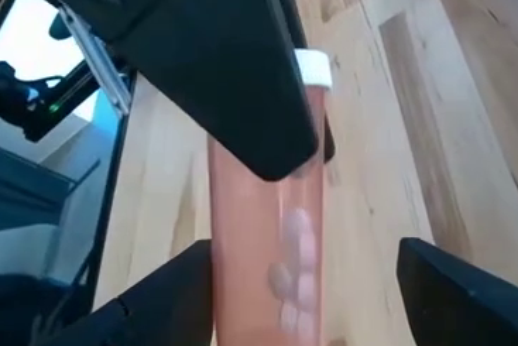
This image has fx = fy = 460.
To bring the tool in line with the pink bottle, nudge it left.
